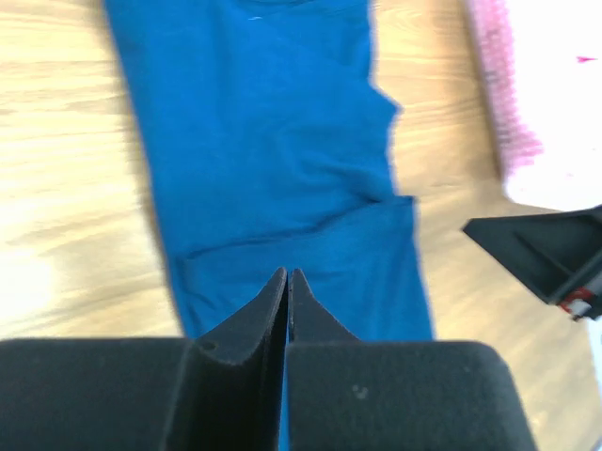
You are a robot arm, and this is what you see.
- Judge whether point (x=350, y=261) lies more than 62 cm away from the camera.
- Nope
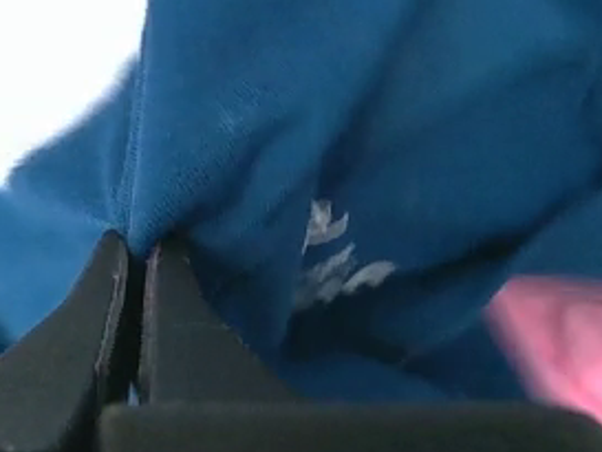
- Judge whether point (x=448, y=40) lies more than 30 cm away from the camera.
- Nope
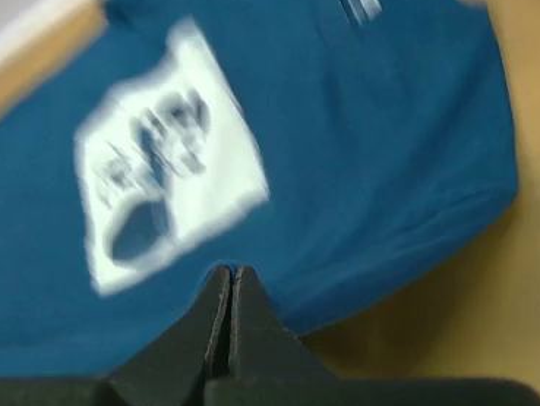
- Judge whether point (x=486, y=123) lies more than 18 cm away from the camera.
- Yep
